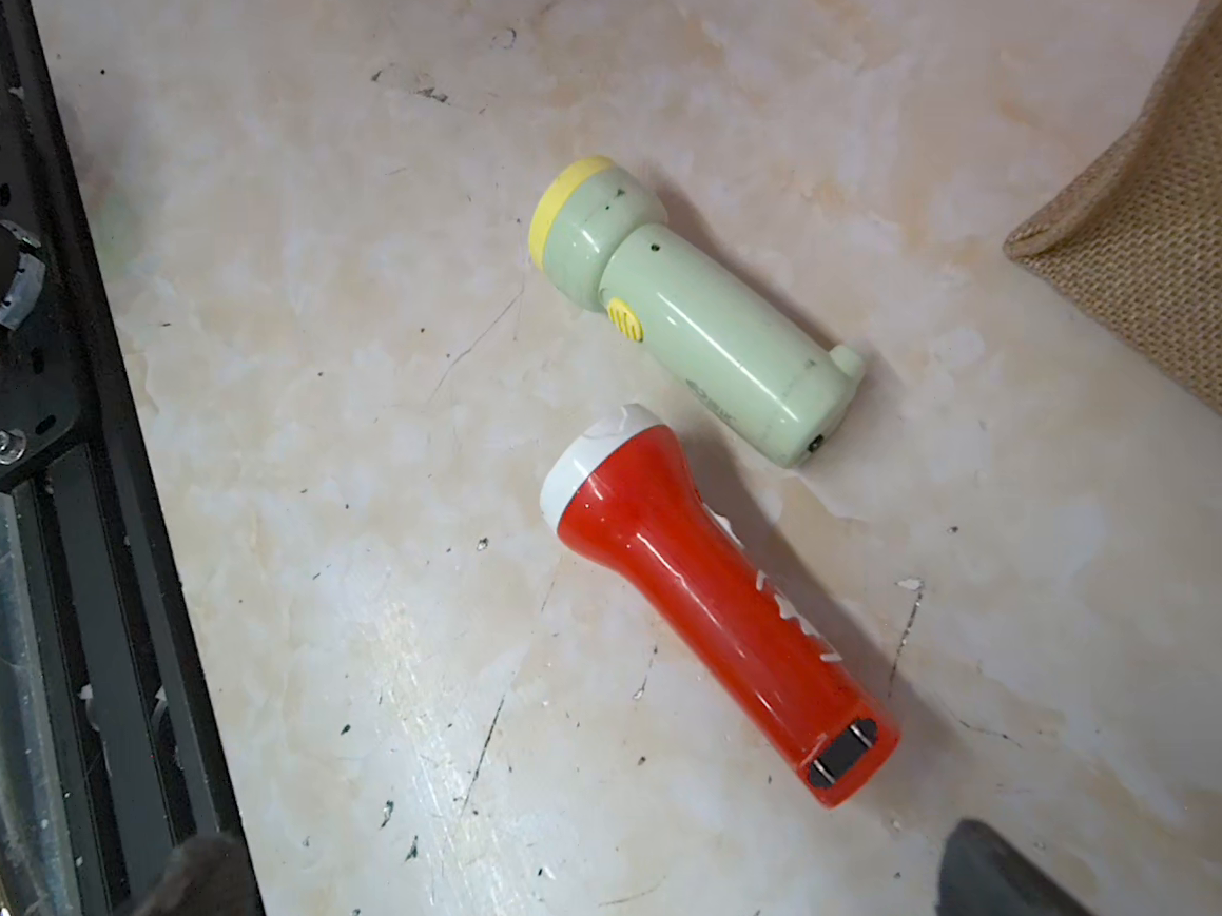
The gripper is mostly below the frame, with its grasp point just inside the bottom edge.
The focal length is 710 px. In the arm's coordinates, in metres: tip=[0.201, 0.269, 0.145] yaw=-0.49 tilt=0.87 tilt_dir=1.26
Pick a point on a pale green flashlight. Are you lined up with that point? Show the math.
Pale green flashlight: pixel (770, 382)
Spot straight below the gripper: (690, 823)
Gap right in the image ≈ 0.033 m
Gap up in the image ≈ 0.116 m
Image right, in the arm's axes = (cos(yaw), sin(yaw)) = (cos(-0.49), sin(-0.49)) = (0.882, -0.471)
Image up, in the arm's axes = (-sin(yaw), cos(yaw)) = (0.471, 0.882)
Move = gap right × image right + gap up × image up = 0.033 × (0.882, -0.471) + 0.116 × (0.471, 0.882) = (0.084, 0.087) m
Target = tip + move = (0.201, 0.269) + (0.084, 0.087) = (0.285, 0.356) m
Distance to move = √(0.084² + 0.087²) = 0.121 m
Lined up (within 0.02 m)? 0.121 ≥ 0.02, so no
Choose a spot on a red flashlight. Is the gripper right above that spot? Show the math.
Red flashlight: pixel (622, 505)
Spot straight below the gripper: (690, 823)
Gap right in the image ≈ -0.012 m
Gap up in the image ≈ 0.081 m
Image right, in the arm's axes = (cos(yaw), sin(yaw)) = (cos(-0.49), sin(-0.49)) = (0.882, -0.471)
Image up, in the arm's axes = (-sin(yaw), cos(yaw)) = (0.471, 0.882)
Move = gap right × image right + gap up × image up = -0.012 × (0.882, -0.471) + 0.081 × (0.471, 0.882) = (0.028, 0.077) m
Target = tip + move = (0.201, 0.269) + (0.028, 0.077) = (0.229, 0.346) m
Distance to move = √(0.028² + 0.077²) = 0.082 m
Lined up (within 0.02 m)? 0.082 ≥ 0.02, so no
